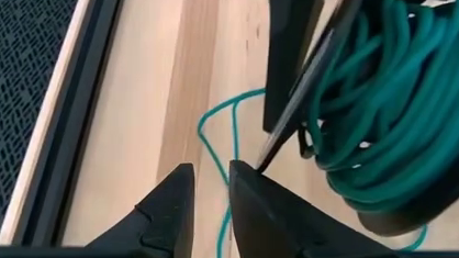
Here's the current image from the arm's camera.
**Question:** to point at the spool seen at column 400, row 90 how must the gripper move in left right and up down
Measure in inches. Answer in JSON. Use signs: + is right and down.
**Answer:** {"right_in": 1.4, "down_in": -1.4}

